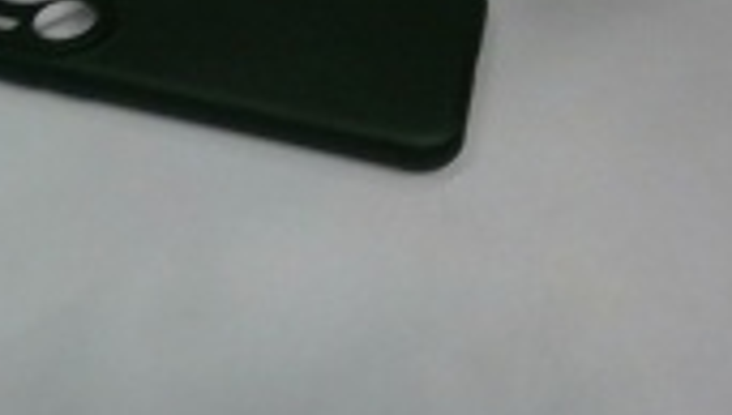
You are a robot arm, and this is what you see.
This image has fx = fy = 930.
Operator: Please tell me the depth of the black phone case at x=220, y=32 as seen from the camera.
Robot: I'd say 25.4 centimetres.
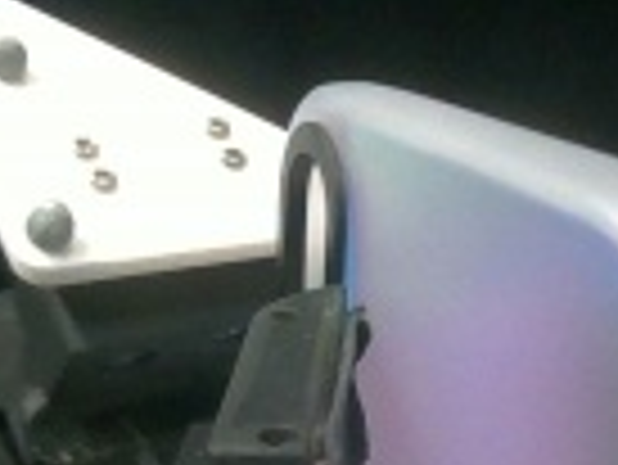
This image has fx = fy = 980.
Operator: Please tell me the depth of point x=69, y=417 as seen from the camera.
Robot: I'd say 17.2 centimetres.
